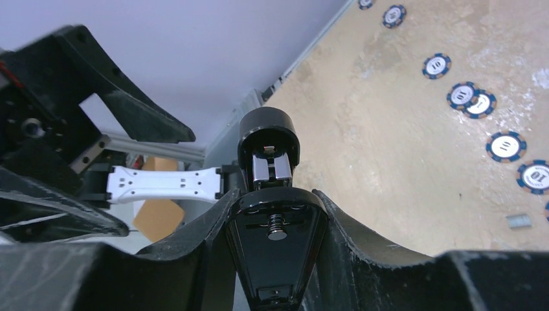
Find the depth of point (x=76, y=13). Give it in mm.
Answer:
493mm
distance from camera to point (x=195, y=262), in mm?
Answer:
58mm
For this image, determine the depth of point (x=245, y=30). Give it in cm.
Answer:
61.6cm
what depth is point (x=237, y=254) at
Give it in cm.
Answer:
10.9cm
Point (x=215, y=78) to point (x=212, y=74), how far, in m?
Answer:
0.014m
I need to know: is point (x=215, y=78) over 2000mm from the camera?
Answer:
No
